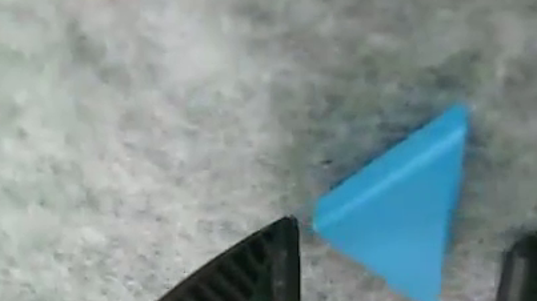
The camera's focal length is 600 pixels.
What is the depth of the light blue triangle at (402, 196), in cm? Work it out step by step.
Actual size ~ 2.1 cm
Edge pixels: (339, 183), (456, 207)
Size in the image = sqrt((456 - 339)**2 + (207 - 183)**2) = 119 px
Depth = focal length * actual size / size in the image = 600 * 2.1 / 119 = 10.6 cm
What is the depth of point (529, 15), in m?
0.087
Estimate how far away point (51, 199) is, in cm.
12.4
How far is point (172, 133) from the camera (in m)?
0.110
